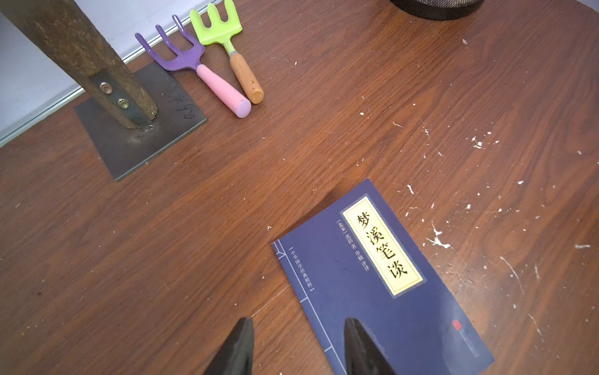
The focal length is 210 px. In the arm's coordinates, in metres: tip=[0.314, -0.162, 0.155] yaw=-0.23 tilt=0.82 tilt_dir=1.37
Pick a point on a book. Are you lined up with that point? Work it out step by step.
Book: at (324, 276)
Spot straight below the gripper: (303, 294)
Gap right in the picture ~ 0.023 m
Gap up in the picture ~ 0.017 m
Picture right, in the arm's axes = (cos(yaw), sin(yaw)) = (cos(-0.23), sin(-0.23)) = (0.974, -0.228)
Picture up, in the arm's axes = (-sin(yaw), cos(yaw)) = (0.228, 0.974)
Move = gap right * picture right + gap up * picture up = 0.023 * (0.974, -0.228) + 0.017 * (0.228, 0.974) = (0.026, 0.011) m
Target = tip + move = (0.314, -0.162) + (0.026, 0.011) = (0.340, -0.151) m
Distance to move = sqrt(0.026**2 + 0.011**2) = 0.028 m
Lined up (within 0.02 m)? 0.028 >= 0.02, so no
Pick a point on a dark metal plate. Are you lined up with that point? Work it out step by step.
Dark metal plate: at (162, 139)
Spot straight below the gripper: (303, 294)
Gap right in the picture ~ -0.194 m
Gap up in the picture ~ 0.186 m
Picture right, in the arm's axes = (cos(yaw), sin(yaw)) = (cos(-0.23), sin(-0.23)) = (0.974, -0.228)
Picture up, in the arm's axes = (-sin(yaw), cos(yaw)) = (0.228, 0.974)
Move = gap right * picture right + gap up * picture up = -0.194 * (0.974, -0.228) + 0.186 * (0.228, 0.974) = (-0.147, 0.225) m
Target = tip + move = (0.314, -0.162) + (-0.147, 0.225) = (0.167, 0.063) m
Distance to move = sqrt((-0.147)**2 + 0.225**2) = 0.269 m
Lined up (within 0.02 m)? 0.269 >= 0.02, so no
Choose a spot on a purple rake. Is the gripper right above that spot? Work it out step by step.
Purple rake: at (181, 55)
Spot straight below the gripper: (303, 294)
Gap right in the picture ~ -0.192 m
Gap up in the picture ~ 0.330 m
Picture right, in the arm's axes = (cos(yaw), sin(yaw)) = (cos(-0.23), sin(-0.23)) = (0.974, -0.228)
Picture up, in the arm's axes = (-sin(yaw), cos(yaw)) = (0.228, 0.974)
Move = gap right * picture right + gap up * picture up = -0.192 * (0.974, -0.228) + 0.330 * (0.228, 0.974) = (-0.112, 0.365) m
Target = tip + move = (0.314, -0.162) + (-0.112, 0.365) = (0.202, 0.203) m
Distance to move = sqrt((-0.112)**2 + 0.365**2) = 0.382 m
Lined up (within 0.02 m)? 0.382 >= 0.02, so no
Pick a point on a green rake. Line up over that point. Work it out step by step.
Green rake: at (216, 27)
Spot straight below the gripper: (303, 294)
Gap right in the picture ~ -0.140 m
Gap up in the picture ~ 0.378 m
Picture right, in the arm's axes = (cos(yaw), sin(yaw)) = (cos(-0.23), sin(-0.23)) = (0.974, -0.228)
Picture up, in the arm's axes = (-sin(yaw), cos(yaw)) = (0.228, 0.974)
Move = gap right * picture right + gap up * picture up = -0.140 * (0.974, -0.228) + 0.378 * (0.228, 0.974) = (-0.050, 0.400) m
Target = tip + move = (0.314, -0.162) + (-0.050, 0.400) = (0.264, 0.238) m
Distance to move = sqrt((-0.050)**2 + 0.400**2) = 0.403 m
Lined up before the move (within 0.02 m)? 0.403 >= 0.02, so no
